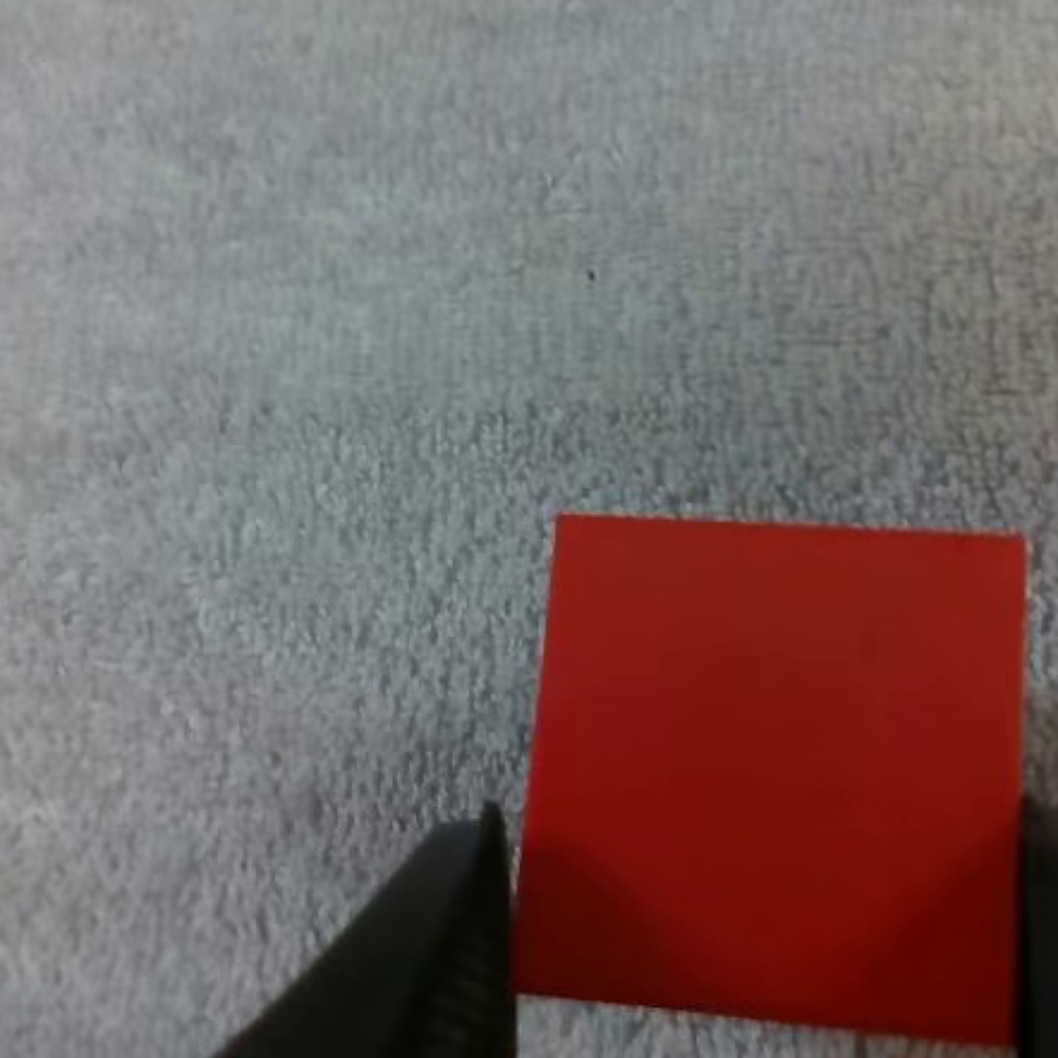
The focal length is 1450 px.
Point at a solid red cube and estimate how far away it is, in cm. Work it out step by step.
Position in the image: (771, 812)
Edge pixels: (533, 767), (1021, 790)
Apparent size = √((1021 − 533)² + (790 − 767)²) = 489 px
Physical size ≈ 3.9 cm
Distance = focal length × physical size / apparent size = 1450 × 3.9 / 489 = 11.6 cm
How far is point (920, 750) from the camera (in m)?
0.118
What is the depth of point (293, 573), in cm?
22.2
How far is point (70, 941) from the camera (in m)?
0.211
